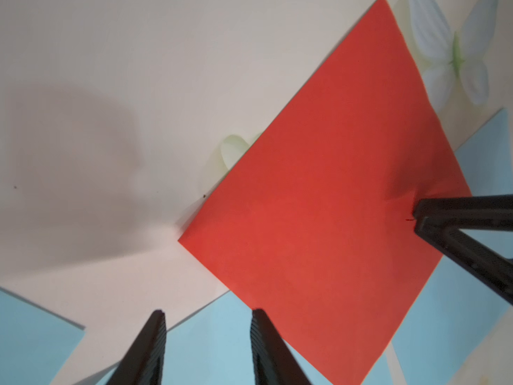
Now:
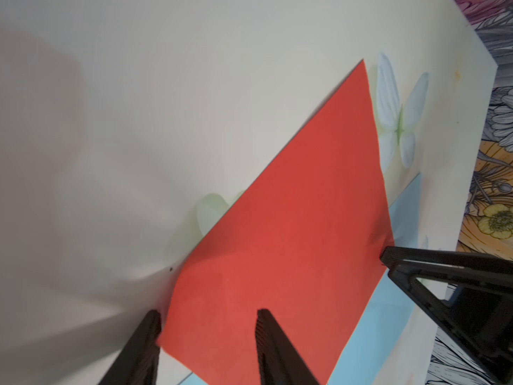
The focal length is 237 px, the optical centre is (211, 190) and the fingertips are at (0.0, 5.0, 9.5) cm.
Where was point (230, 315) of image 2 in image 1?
[261, 247]
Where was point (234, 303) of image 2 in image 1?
[264, 237]
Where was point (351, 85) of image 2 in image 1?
[371, 22]
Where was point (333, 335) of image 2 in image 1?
[389, 293]
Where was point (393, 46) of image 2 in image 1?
out of view
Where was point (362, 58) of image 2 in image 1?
out of view
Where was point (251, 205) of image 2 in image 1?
[270, 146]
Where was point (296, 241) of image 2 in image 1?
[324, 181]
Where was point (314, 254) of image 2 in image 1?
[349, 195]
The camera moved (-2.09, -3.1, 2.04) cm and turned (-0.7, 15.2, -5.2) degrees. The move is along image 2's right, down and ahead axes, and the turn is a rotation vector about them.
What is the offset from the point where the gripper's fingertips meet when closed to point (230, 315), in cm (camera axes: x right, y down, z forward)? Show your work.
In image 1: (261, 247)
Lens distortion: small
With the camera's turn undone = (261, 247) rotated by (0.7, -15.2, 5.2) degrees = (192, 244)
Parallax in y = 244 - 315 = -71 px
Pixels from centre = 244 - 190 = 54 px
Depth = (focal length * move down - pixels from centre * move ahead) / parallax = (237 * (-3.1) - 54 * 2.04) / (-71) = (-734.7 - 110.16) / (-71) = -844.86 / (-71) = 11.9 cm
Right of the camera ≈ 1.0 cm
Down from the camera ≈ 5.9 cm
Offset = (right, down, depth) - fingertips = (1.0, 5.9, 11.9) - (0.0, 5.0, 9.5) = (1.0, 0.9, 2.4) cm
Between the fingers? no
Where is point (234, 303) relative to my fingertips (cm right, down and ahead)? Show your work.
In image 1: (264, 237)
Lens distortion: small
With the camera's turn undone = (264, 237) rotated by (0.7, -15.2, 5.2) degrees = (196, 235)
Parallax in y = 235 - 303 = -68 px
Pixels from centre = 235 - 190 = 45 px
Depth = (focal length * move down - pixels from centre * move ahead) / parallax = (237 * (-3.1) - 45 * 2.04) / (-68) = (-734.7 - 91.8) / (-68) = -826.5 / (-68) = 12.2 cm
Right of the camera ≈ 1.2 cm
Down from the camera ≈ 5.5 cm
Offset = (right, down, depth) - fingertips = (1.2, 5.5, 12.2) - (0.0, 5.0, 9.5) = (1.2, 0.5, 2.7) cm
Between the fingers? no
